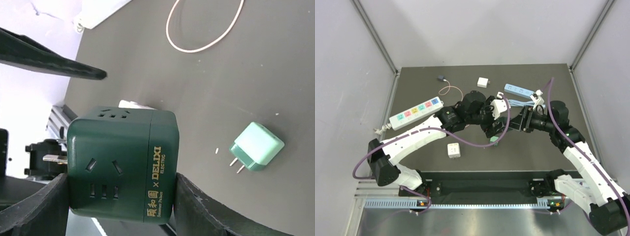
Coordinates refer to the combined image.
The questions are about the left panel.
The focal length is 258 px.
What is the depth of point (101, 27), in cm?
64.6
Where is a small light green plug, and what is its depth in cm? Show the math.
Pixel: (256, 146)
Edge pixels: (238, 137), (267, 163)
Span in the image = sqrt((267 - 238)^2 + (163 - 137)^2) = 39 px
Actual span ≈ 4.4 cm
Distance from the camera = focal length * actual span / span in the image = 258 * 4.4 / 39 = 29.1 cm
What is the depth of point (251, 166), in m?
0.293
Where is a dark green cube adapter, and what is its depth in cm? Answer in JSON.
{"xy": [116, 164], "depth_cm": 12.9}
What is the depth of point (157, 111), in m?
0.160
